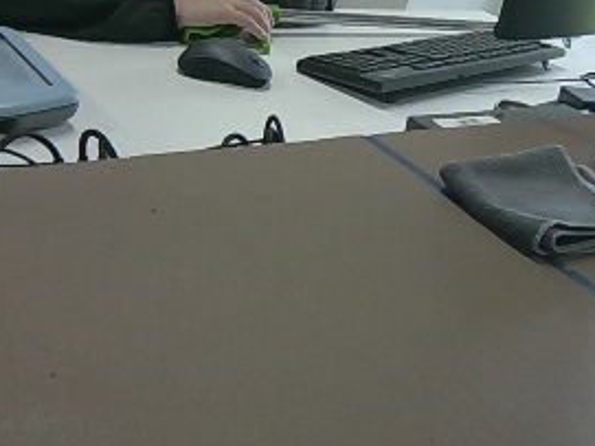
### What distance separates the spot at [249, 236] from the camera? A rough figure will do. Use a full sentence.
The camera is separated from the spot at [249, 236] by 62 cm.

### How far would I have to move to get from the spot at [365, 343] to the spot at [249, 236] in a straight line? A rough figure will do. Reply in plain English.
Straight-line distance, the spot at [365, 343] to the spot at [249, 236]: 12 cm.

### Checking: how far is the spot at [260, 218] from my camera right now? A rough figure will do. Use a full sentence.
The z-distance from the camera to the spot at [260, 218] is 64 cm.

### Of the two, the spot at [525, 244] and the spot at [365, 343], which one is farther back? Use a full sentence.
Of the spot at [525, 244] and the spot at [365, 343], the camera is farther from the spot at [525, 244].

